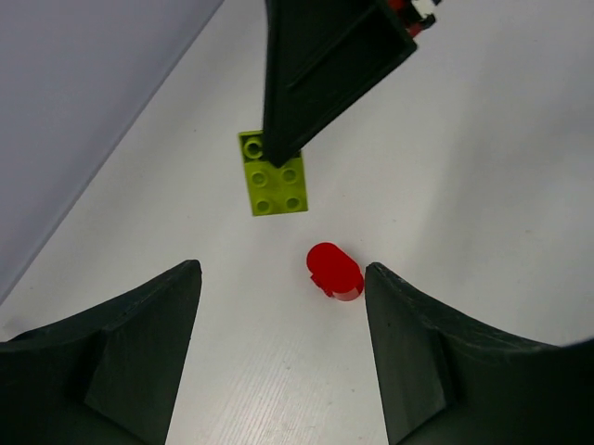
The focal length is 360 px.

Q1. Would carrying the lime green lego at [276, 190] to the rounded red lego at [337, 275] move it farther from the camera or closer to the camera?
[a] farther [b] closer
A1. a

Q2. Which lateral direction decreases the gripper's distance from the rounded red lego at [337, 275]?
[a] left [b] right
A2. b

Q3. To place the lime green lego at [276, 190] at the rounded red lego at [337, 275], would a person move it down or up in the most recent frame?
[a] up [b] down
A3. b

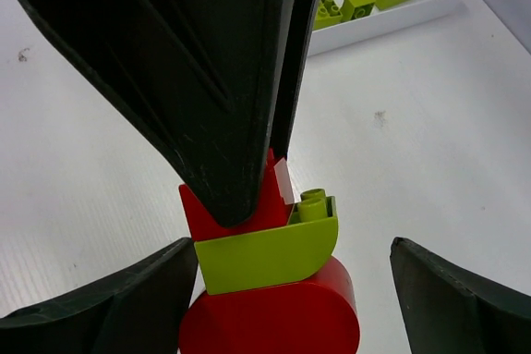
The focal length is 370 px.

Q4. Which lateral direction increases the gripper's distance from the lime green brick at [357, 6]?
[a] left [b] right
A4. a

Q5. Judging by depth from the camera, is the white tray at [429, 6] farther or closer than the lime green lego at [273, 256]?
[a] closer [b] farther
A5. b

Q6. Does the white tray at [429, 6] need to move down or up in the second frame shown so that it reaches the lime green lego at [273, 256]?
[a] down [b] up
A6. a

